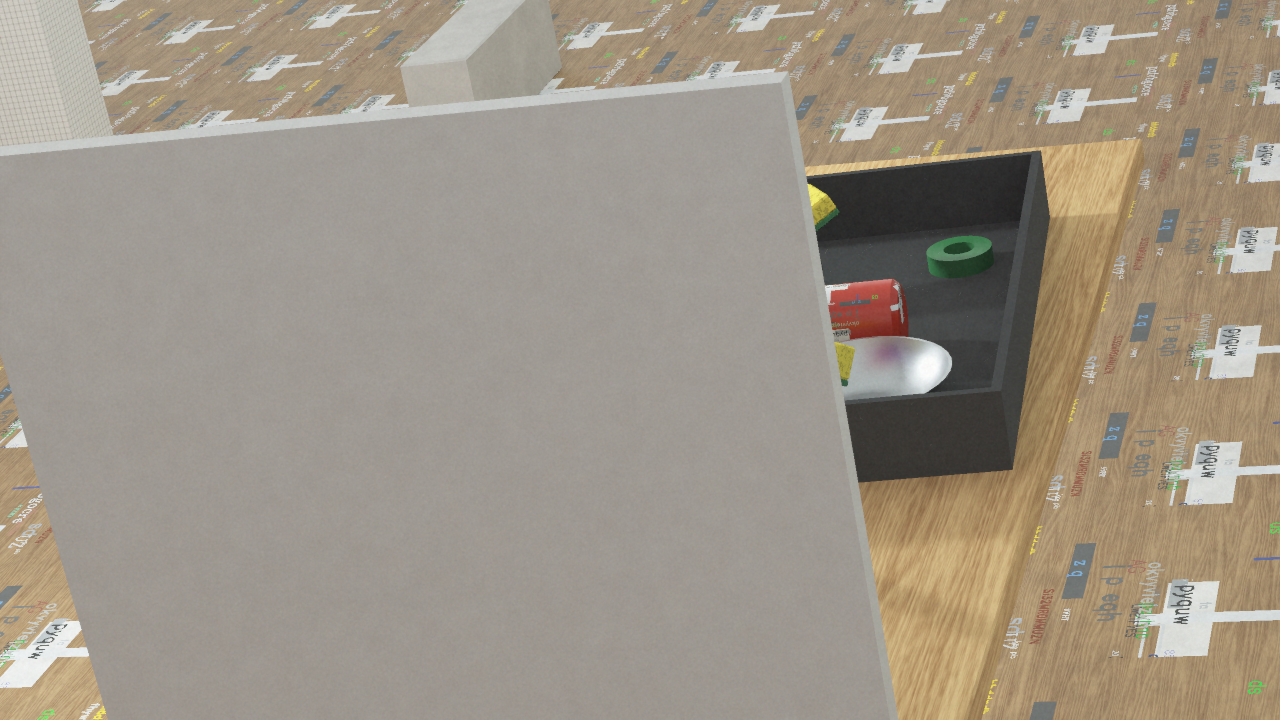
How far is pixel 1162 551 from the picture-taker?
359.3 cm

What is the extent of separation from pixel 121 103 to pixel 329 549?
4902 mm

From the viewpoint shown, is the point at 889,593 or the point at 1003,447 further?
the point at 1003,447

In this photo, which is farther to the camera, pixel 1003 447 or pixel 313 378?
pixel 1003 447

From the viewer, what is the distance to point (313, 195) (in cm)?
171.1

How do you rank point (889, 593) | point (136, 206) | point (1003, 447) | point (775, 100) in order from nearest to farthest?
1. point (775, 100)
2. point (136, 206)
3. point (889, 593)
4. point (1003, 447)

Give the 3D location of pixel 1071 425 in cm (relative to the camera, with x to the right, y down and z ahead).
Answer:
(61.7, 9.4, 399.0)

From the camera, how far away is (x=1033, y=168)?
2853 mm

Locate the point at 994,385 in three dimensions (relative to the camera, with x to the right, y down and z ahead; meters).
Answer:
(0.302, 0.022, 2.375)

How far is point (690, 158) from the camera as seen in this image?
1.634 m

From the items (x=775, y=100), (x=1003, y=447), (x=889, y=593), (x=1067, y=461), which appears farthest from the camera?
(x=1067, y=461)

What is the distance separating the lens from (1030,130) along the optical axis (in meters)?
5.197

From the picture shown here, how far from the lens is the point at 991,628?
214.4 centimetres

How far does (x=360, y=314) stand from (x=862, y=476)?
78.6 centimetres

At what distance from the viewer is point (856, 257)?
291.5 cm

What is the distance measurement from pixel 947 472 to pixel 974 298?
0.388 m

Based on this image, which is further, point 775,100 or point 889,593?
point 889,593

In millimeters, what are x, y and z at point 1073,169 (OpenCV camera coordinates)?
(473, -208, 3048)

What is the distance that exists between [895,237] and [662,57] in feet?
10.466

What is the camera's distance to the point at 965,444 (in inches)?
94.07

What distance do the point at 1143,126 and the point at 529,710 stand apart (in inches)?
137.17

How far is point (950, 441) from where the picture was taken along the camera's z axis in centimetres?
239.1

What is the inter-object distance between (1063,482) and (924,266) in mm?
1048
